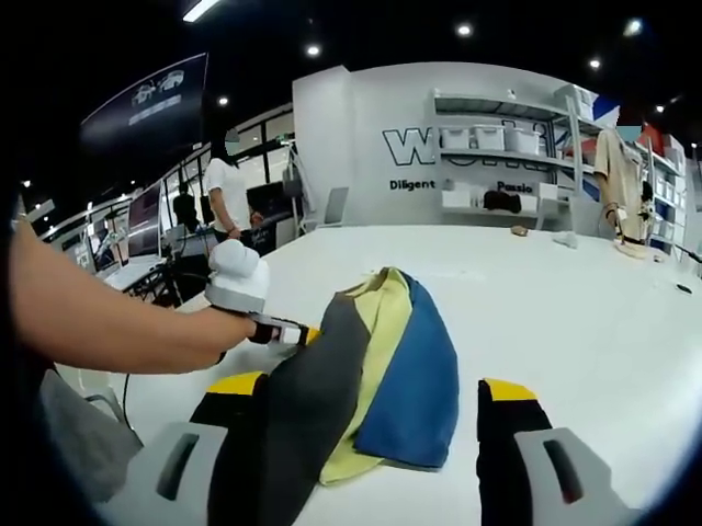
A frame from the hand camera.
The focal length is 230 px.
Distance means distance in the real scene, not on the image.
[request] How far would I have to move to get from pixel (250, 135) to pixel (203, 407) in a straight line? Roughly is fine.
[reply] They're about 452 centimetres apart.
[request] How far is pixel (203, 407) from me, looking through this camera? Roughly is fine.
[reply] Maybe 7 centimetres.
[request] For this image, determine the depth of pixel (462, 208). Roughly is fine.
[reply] Its depth is about 189 centimetres.
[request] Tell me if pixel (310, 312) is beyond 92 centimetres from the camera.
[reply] No
